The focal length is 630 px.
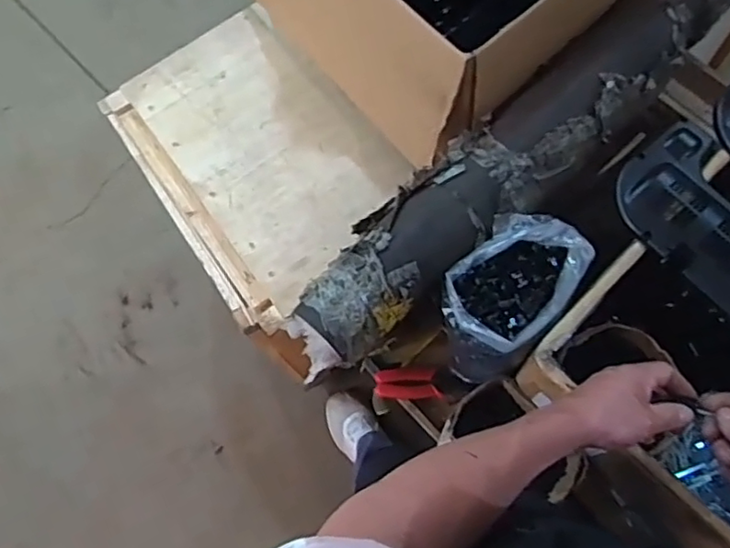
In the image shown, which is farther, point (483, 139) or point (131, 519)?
point (131, 519)

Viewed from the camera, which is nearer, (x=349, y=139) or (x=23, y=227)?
(x=349, y=139)

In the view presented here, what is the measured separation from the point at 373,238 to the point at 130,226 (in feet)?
3.905

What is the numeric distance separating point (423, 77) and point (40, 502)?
1.491m

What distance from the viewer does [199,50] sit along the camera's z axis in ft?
3.697

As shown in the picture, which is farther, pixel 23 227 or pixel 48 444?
pixel 23 227

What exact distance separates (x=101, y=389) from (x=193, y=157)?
882mm

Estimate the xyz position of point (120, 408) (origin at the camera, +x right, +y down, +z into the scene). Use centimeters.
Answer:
(-64.0, 35.3, 166.0)

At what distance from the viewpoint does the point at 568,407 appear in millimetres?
611

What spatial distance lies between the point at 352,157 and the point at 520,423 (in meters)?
0.620

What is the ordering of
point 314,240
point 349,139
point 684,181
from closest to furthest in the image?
1. point 684,181
2. point 314,240
3. point 349,139

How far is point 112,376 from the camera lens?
5.468ft

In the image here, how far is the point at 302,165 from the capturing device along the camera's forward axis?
40.62 inches

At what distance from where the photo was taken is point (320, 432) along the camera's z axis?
1.560 meters

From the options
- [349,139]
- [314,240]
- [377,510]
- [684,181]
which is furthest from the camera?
[349,139]

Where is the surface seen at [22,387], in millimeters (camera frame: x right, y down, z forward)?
(-915, 303, 1689)

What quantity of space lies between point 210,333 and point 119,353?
247mm

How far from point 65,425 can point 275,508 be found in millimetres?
613

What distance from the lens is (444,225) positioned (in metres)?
0.787

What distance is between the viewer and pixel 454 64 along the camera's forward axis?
0.747 meters

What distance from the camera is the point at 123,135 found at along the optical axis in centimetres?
110.4

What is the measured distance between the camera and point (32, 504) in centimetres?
162.7

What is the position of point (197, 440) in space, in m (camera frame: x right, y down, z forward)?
(-0.425, 0.423, 1.602)
